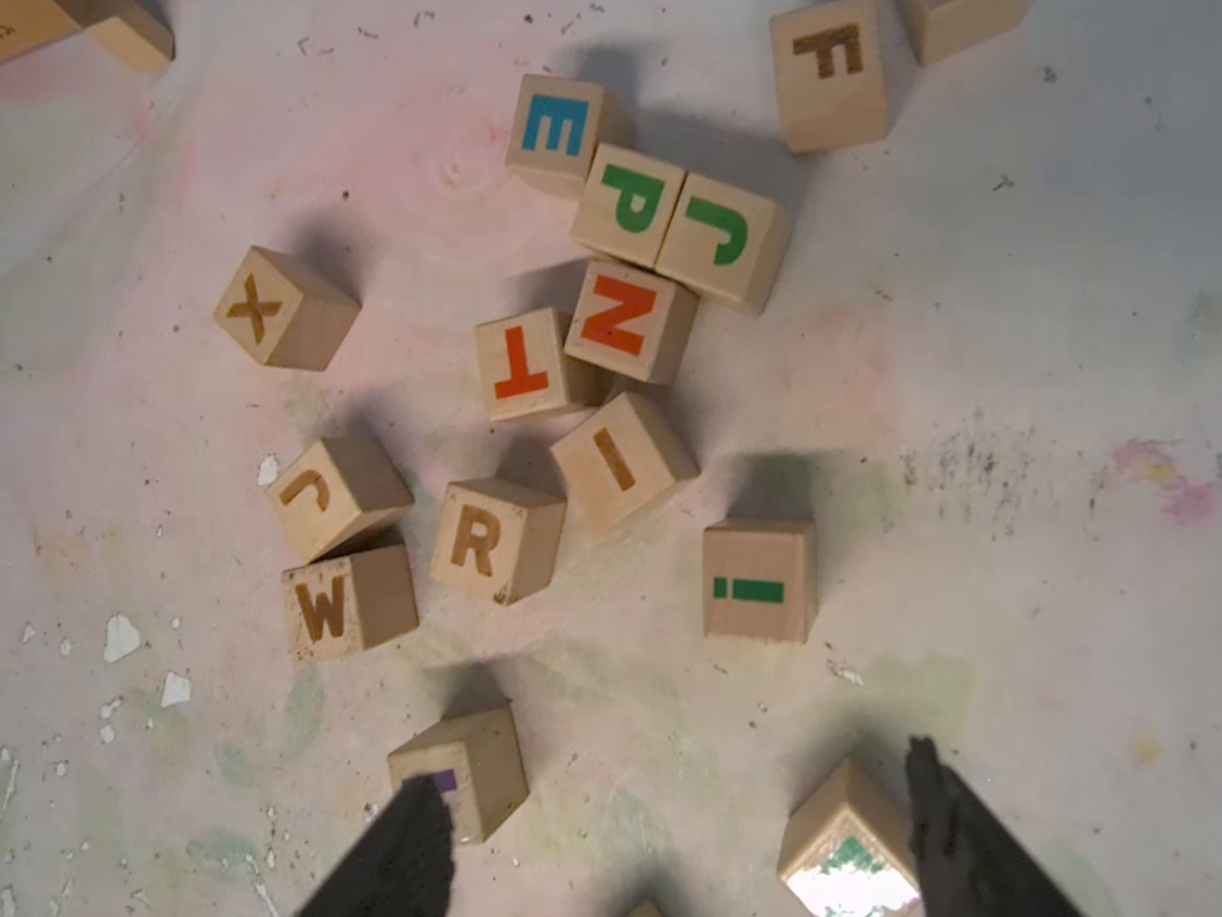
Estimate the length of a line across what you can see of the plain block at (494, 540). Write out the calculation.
Physical size: about 4.0 cm
Opposite edges: (439, 529), (557, 553)
Size in the image = sqrt((557 - 439)^2 + (553 - 529)^2) = 120 px
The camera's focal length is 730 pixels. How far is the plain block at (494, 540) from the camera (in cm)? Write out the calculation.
Distance from the camera = focal length * physical size / size in the image = 730 * 4.0 / 120 = 24.3 cm
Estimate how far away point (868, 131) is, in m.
0.223
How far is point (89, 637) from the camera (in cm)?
31.8
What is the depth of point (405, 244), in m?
0.282
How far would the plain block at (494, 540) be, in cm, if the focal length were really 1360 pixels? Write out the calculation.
Distance from the camera = focal length * physical size / size in the image = 1360 * 4.0 / 120 = 45.3 cm
